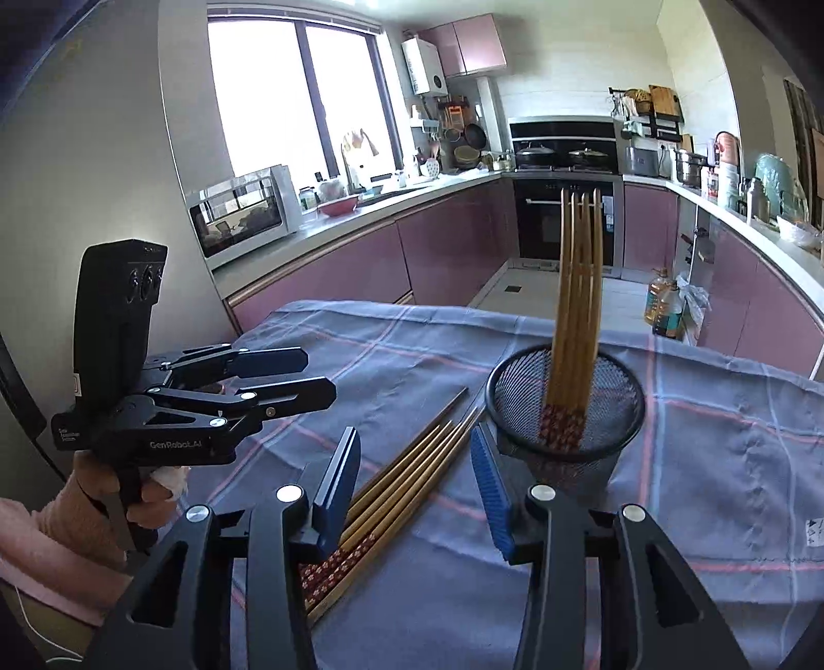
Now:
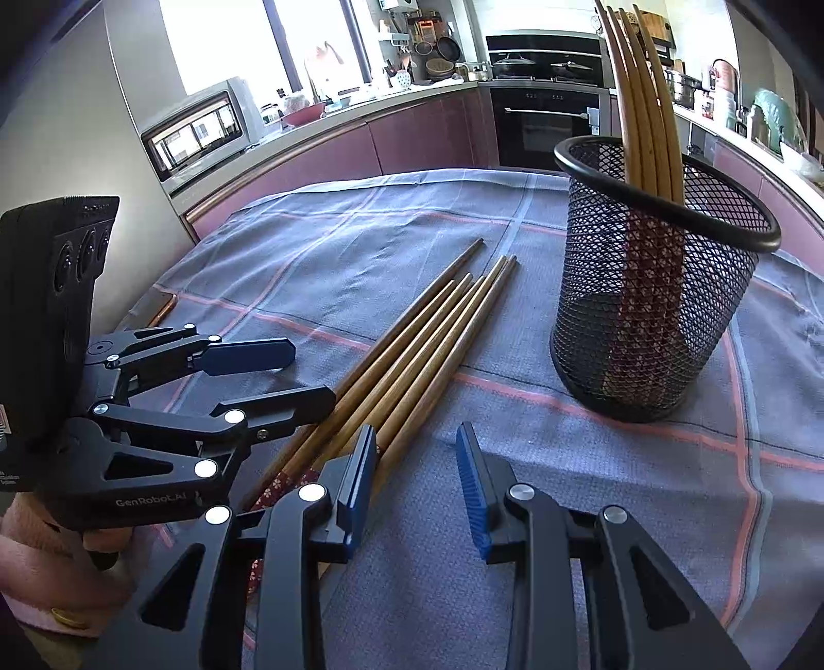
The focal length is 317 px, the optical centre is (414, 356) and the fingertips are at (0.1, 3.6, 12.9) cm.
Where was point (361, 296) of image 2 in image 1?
[374, 428]
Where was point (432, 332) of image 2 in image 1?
[420, 463]
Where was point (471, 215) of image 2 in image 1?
[464, 361]
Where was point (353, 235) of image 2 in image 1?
[372, 372]
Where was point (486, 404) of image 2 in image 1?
[444, 515]
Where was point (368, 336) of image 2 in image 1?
[377, 462]
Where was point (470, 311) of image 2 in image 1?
[447, 449]
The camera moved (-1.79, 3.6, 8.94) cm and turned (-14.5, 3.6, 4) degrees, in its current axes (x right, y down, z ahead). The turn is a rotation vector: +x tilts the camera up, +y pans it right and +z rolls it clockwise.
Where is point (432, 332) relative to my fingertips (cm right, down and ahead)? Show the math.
Same point in image 1: (420, 463)
Lens distortion: too large to triangulate
Depth by eye ≈ 16.7 cm
Right of the camera = (x - centre x) × depth / focal length = (432 - 414) × 16.7 / 317 = 0.9 cm
Down from the camera = (y - centre y) × depth / focal length = (332 - 356) × 16.7 / 317 = -1.3 cm
From the fingertips = (right, down, depth) - fingertips = (0.9, -1.3, 16.7) - (0.1, 3.6, 12.9) = (0.8, -4.9, 3.8) cm
Between the fingers? no
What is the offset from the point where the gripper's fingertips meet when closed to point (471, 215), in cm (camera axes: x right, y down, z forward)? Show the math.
Same point in image 1: (464, 361)
Lens distortion: too large to triangulate
Depth by eye ≈ 24.7 cm
Right of the camera ≈ 4.9 cm
Down from the camera ≈ -12.0 cm
From the fingertips = (right, down, depth) - fingertips = (4.9, -12.0, 24.7) - (0.1, 3.6, 12.9) = (4.8, -15.6, 11.8) cm
Between the fingers? no
